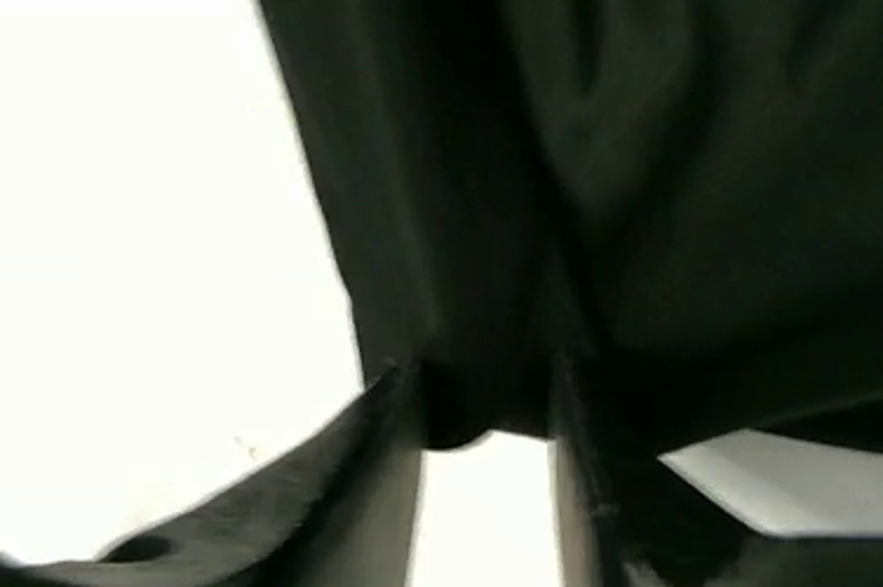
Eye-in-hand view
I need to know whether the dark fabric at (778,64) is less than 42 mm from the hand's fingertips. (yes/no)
no
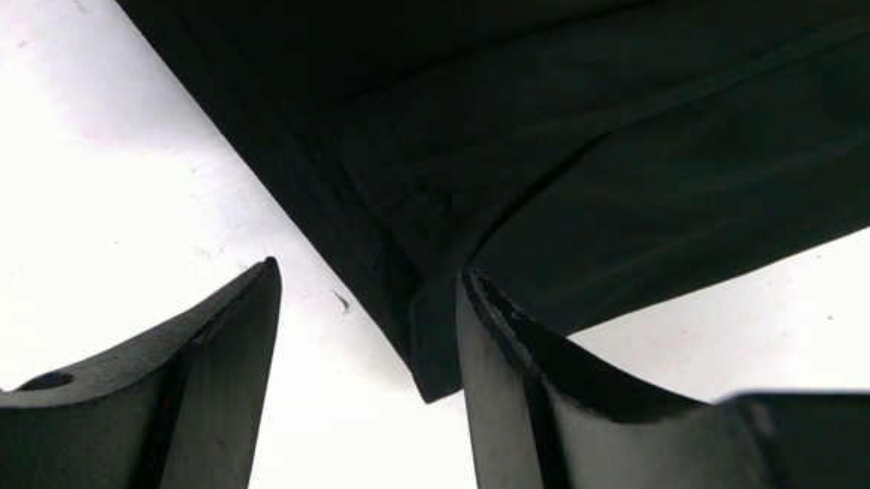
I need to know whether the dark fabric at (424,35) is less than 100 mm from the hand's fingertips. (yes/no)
yes
